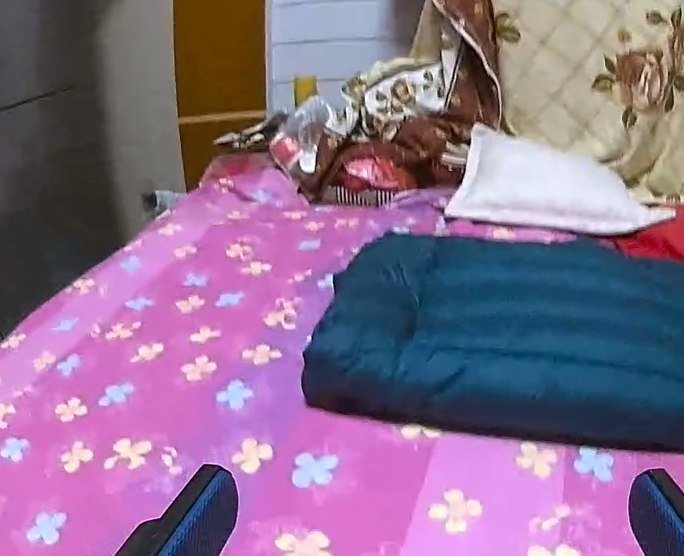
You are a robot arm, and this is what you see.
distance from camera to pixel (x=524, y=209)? 32.8in.
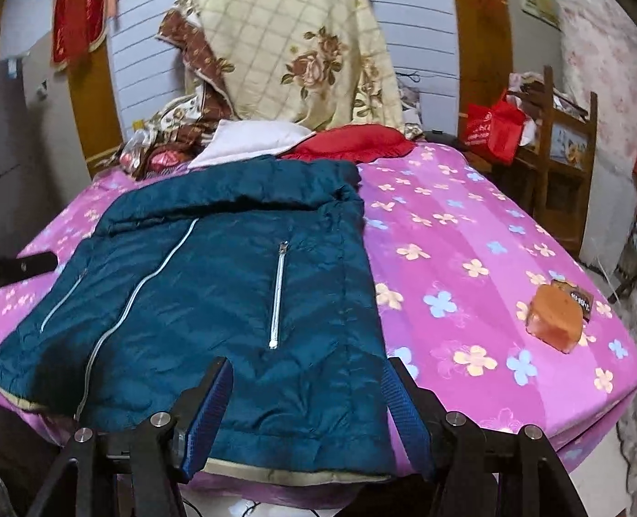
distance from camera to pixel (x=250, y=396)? 7.4in.
